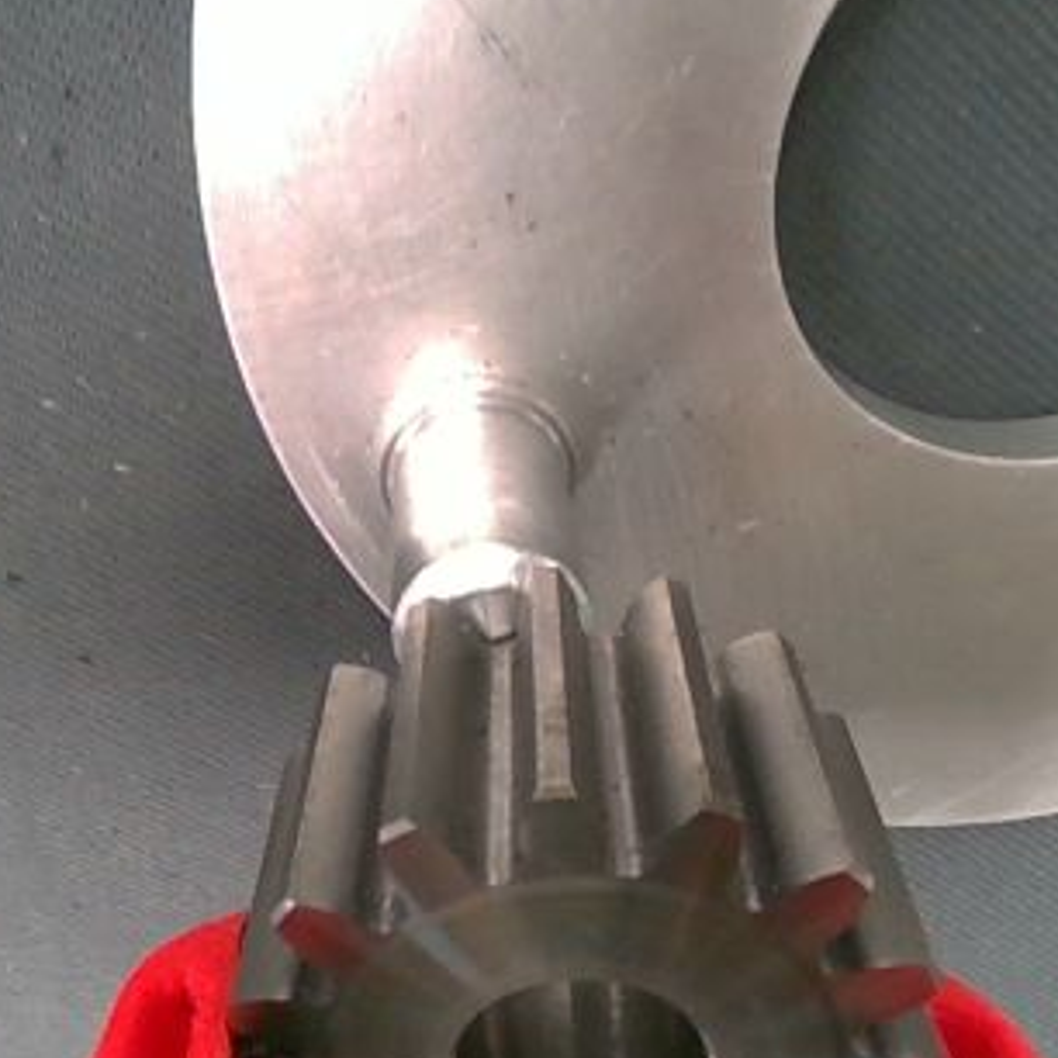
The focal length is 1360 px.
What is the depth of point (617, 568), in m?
0.13
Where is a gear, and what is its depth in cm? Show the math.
Location: (589, 962)
Endpoints: (261, 1052), (876, 820)
Span in the image = √((876 − 261)² + (1052 − 820)²) = 657 px
Physical span ≈ 3.8 cm
Distance from the camera = focal length × physical span / span in the image = 1360 × 3.8 / 657 = 7.9 cm
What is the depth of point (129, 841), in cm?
15.2
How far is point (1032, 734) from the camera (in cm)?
14.3
